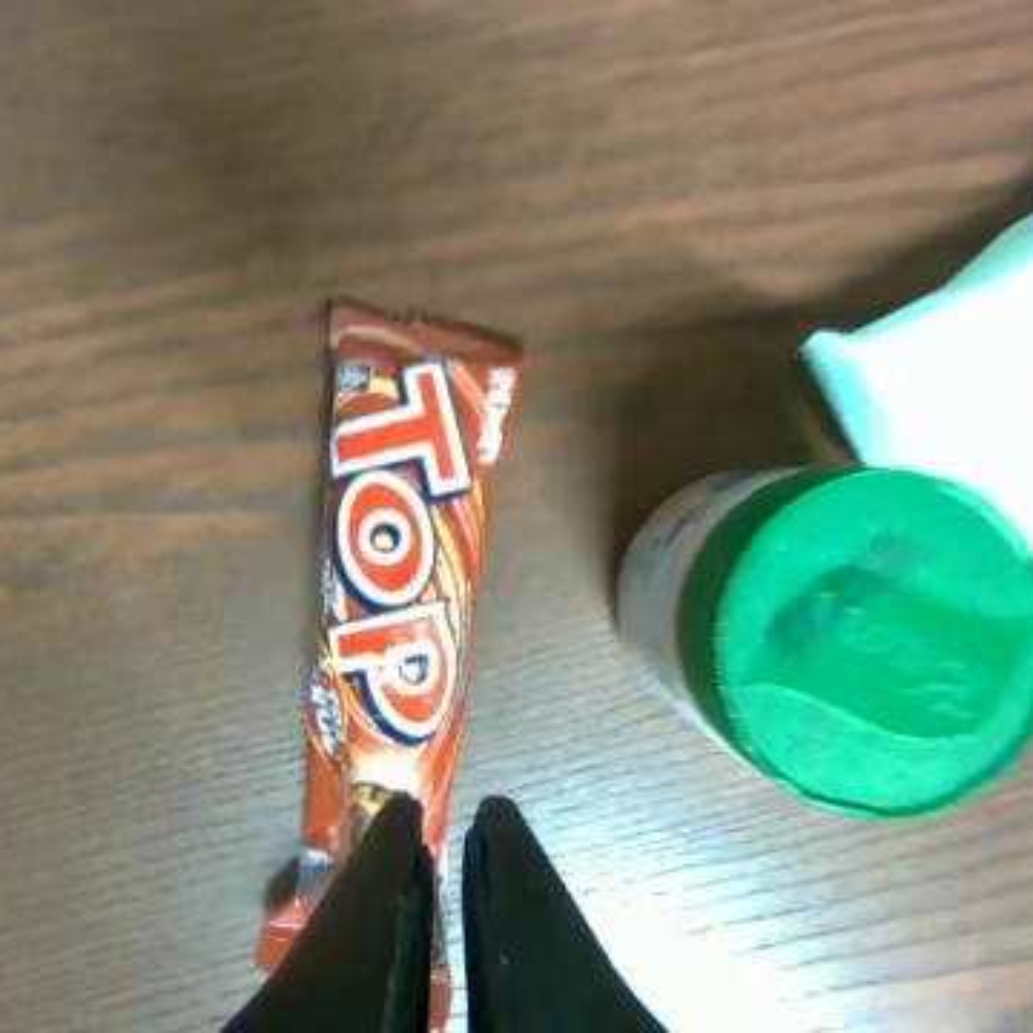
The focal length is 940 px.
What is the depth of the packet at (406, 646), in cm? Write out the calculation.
True size ≈ 4.0 cm
Opposite edges: (317, 636), (471, 654)
Apparent size = √((471 - 317)² + (654 - 636)²) = 155 px
Distance = focal length · true size / apparent size = 940 · 4.0 / 155 = 24.3 cm
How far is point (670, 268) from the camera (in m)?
0.249
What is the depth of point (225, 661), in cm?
24.6
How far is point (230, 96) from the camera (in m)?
0.241
